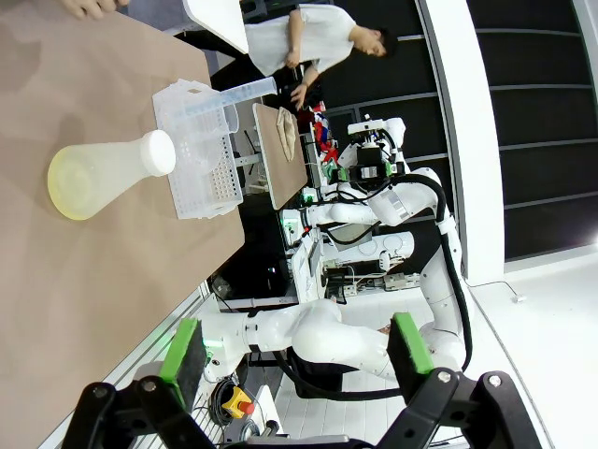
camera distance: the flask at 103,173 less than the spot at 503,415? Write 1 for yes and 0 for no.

0

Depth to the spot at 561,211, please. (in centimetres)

426.7 cm or so.

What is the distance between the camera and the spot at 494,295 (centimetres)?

Around 415.2 cm.

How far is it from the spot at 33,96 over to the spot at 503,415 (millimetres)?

That's roughly 525 mm.

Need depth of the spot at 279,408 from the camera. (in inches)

121.5 in, roughly.

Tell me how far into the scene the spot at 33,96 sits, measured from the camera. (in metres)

Roughly 0.318 m.

